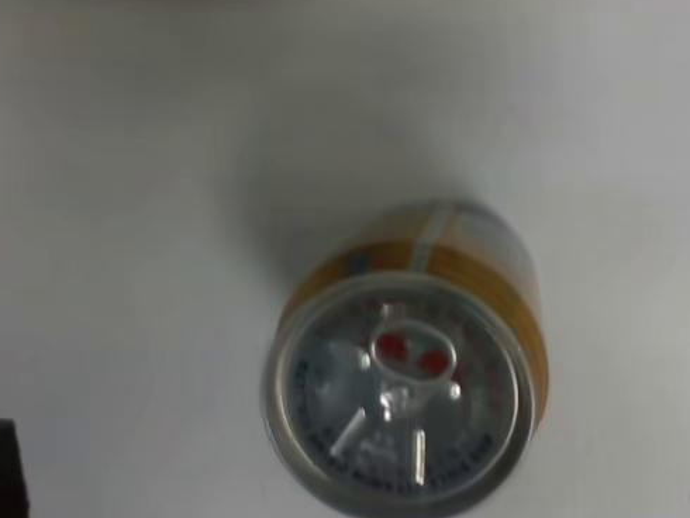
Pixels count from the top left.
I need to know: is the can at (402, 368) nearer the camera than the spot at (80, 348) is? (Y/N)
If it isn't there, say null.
Y
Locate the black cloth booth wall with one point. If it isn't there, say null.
null
